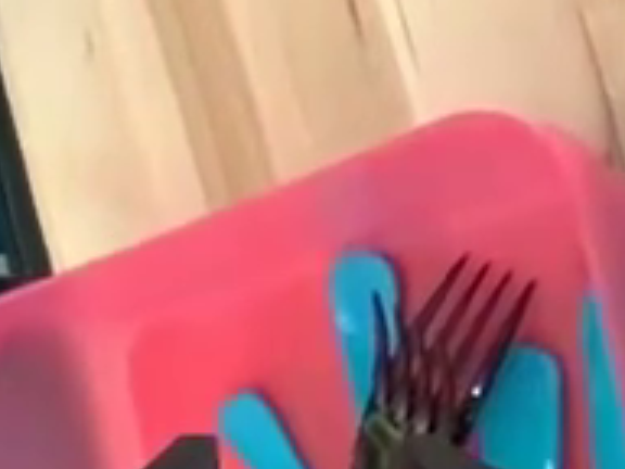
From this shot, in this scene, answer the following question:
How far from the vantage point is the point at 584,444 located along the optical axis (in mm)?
239

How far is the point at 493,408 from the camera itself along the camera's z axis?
251 mm

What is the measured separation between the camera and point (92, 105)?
1.092 feet

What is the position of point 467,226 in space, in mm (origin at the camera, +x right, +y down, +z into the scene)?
(36, -2, 258)

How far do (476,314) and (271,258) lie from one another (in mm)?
58

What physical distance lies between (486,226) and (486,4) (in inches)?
2.02

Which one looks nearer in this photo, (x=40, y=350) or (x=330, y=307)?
(x=330, y=307)

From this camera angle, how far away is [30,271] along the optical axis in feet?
1.155

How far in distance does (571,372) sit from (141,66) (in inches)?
6.18

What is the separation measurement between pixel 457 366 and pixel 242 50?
107mm

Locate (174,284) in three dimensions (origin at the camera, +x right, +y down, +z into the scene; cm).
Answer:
(-3.8, 1.4, 29.1)

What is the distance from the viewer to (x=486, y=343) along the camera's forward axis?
25.2 centimetres

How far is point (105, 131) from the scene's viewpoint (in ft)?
1.084

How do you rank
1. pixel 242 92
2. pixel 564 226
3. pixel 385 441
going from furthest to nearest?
1. pixel 242 92
2. pixel 385 441
3. pixel 564 226

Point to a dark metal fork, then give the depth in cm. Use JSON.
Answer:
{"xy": [431, 395], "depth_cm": 25.8}

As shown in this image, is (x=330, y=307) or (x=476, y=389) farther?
(x=330, y=307)

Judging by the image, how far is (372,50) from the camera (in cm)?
27.3

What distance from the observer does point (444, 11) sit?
261mm
